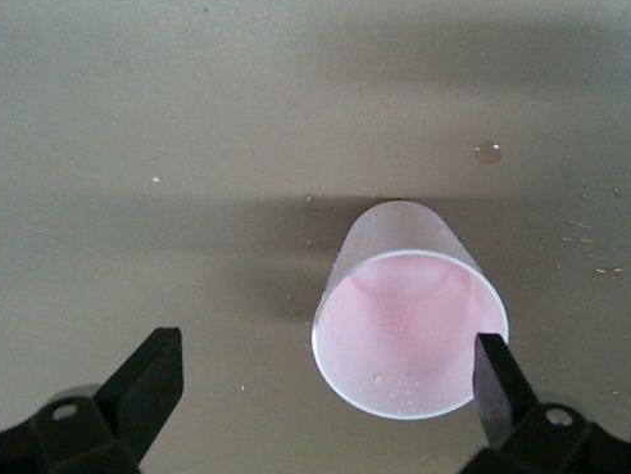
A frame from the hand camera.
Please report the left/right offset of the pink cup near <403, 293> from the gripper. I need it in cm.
From here, 3.4 cm right.

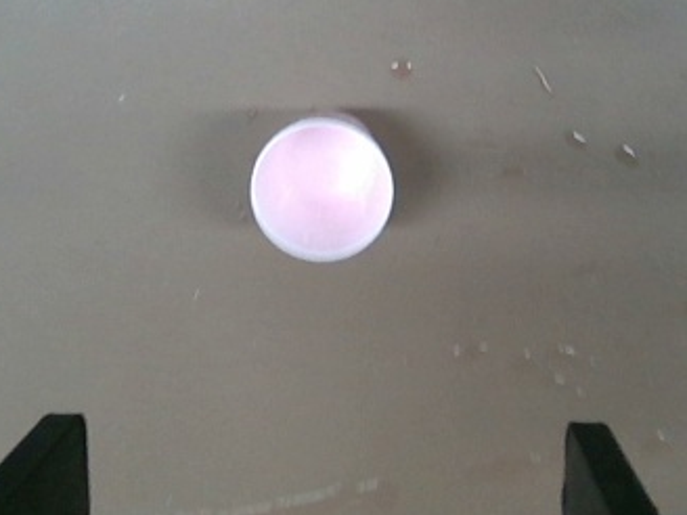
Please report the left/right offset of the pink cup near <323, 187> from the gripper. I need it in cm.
From here, 2.1 cm left.

